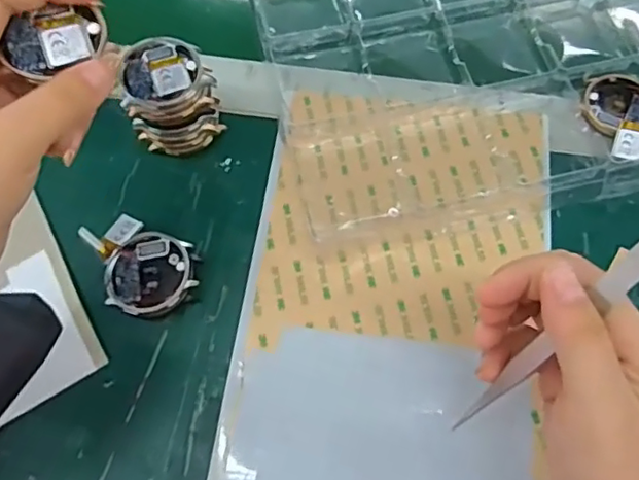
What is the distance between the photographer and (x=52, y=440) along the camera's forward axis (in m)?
0.333

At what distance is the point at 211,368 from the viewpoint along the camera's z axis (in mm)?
340

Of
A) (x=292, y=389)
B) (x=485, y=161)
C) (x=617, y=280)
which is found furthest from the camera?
(x=485, y=161)

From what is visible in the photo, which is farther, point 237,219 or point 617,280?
point 237,219

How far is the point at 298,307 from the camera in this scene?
1.136 feet

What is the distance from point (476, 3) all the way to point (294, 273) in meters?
0.226

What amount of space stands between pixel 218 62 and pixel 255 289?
15.7cm

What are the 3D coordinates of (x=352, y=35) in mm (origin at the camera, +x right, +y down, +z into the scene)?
(23, -143, 405)

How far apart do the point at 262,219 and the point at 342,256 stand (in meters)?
0.053

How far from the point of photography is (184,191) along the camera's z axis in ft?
1.232

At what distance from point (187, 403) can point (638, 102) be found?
1.053 feet

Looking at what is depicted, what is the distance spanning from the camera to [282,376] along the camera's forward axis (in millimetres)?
335

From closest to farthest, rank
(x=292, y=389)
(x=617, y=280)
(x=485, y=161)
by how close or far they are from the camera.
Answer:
(x=617, y=280), (x=292, y=389), (x=485, y=161)

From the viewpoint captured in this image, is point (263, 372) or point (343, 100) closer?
point (263, 372)

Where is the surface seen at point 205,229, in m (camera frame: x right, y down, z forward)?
(-0.067, -0.008, 0.366)

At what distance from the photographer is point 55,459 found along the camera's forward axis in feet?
1.083

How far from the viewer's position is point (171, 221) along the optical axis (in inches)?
14.50

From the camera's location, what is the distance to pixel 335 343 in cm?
33.8

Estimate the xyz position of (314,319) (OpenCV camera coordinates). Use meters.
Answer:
(-0.002, 0.042, 0.344)

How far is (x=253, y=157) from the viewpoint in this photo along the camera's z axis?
0.379m

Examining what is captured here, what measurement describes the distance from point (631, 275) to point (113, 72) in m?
0.222

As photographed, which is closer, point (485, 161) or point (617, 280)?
point (617, 280)

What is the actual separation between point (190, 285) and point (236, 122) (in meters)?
0.111
